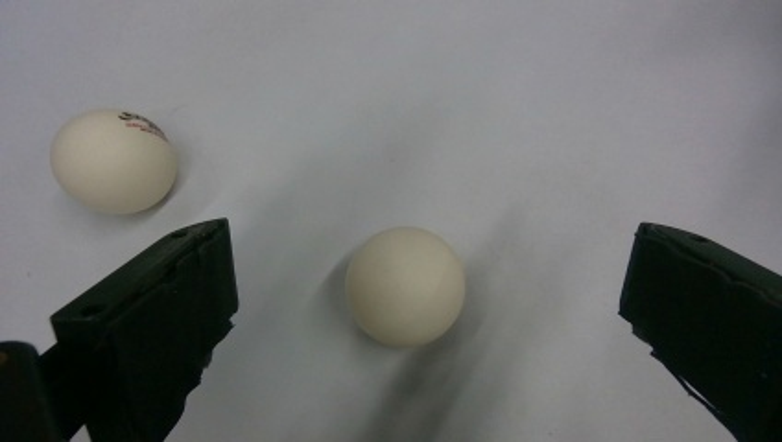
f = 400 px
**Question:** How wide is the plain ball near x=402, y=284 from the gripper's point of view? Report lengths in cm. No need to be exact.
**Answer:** 4

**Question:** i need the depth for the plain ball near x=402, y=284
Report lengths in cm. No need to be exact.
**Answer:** 12

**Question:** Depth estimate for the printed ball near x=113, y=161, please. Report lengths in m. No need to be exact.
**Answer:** 0.14

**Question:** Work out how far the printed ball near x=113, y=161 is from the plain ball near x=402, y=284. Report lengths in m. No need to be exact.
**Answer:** 0.11

